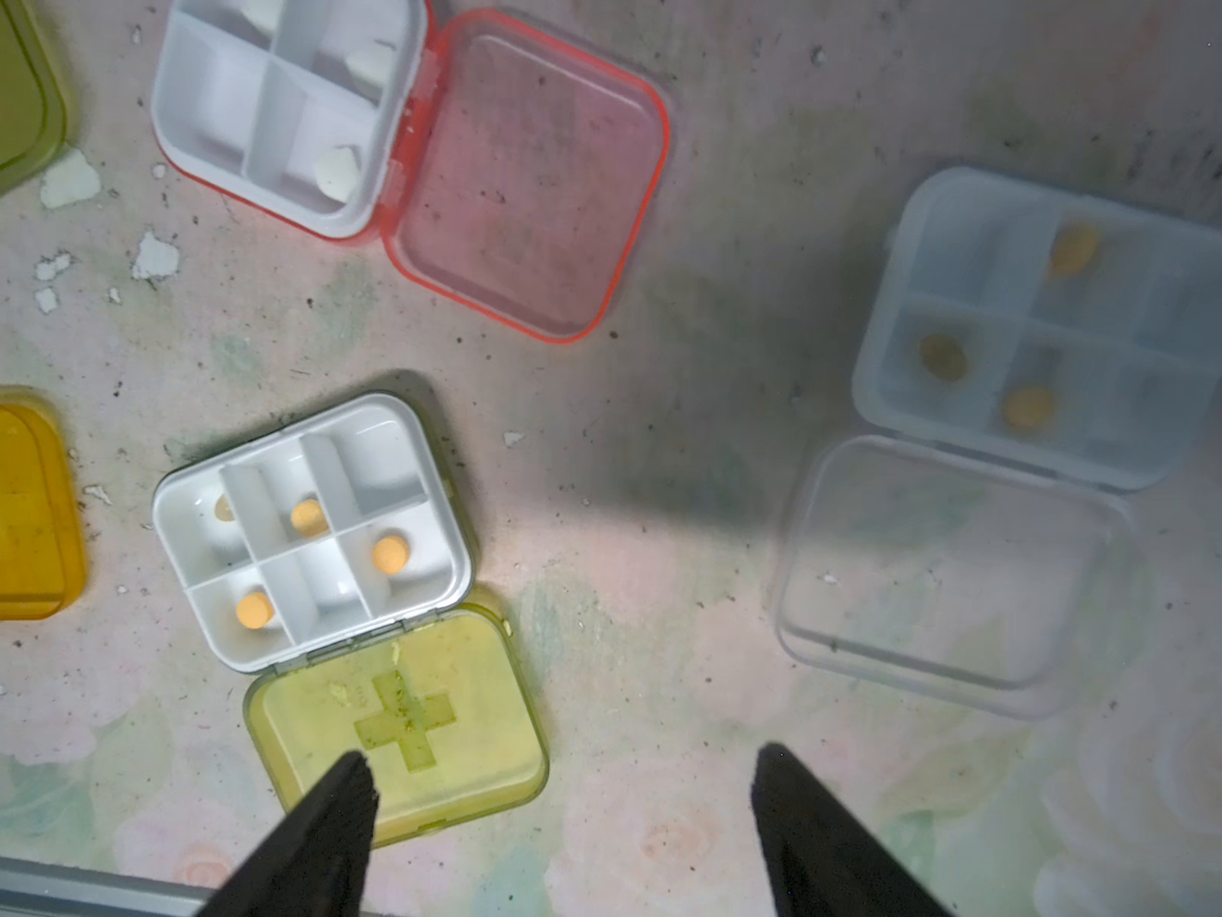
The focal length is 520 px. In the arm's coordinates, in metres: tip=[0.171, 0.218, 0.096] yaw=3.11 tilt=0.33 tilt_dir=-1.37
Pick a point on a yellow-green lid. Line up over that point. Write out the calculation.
Yellow-green lid: at (419, 698)
Spot straight below the gripper: (572, 593)
Error right in the picture ≈ -0.055 m
Error up in the picture ≈ -0.039 m
Picture right, in the arm's axes = (cos(yaw), sin(yaw)) = (cos(3.11), sin(3.11)) = (-1.000, 0.032)
Picture up, in the arm's axes = (-sin(yaw), cos(yaw)) = (-0.032, -1.000)
Move = error right × picture right + error up × picture up = -0.055 × (-1.000, 0.032) + (-0.039) × (-0.032, -1.000) = (0.056, 0.037) m
Target = tip + move = (0.171, 0.218) + (0.056, 0.037) = (0.227, 0.255) m
Length of the move = √(0.056² + 0.037²) = 0.067 m
Lined up already (within 0.02 m)? 0.067 ≥ 0.02, so no
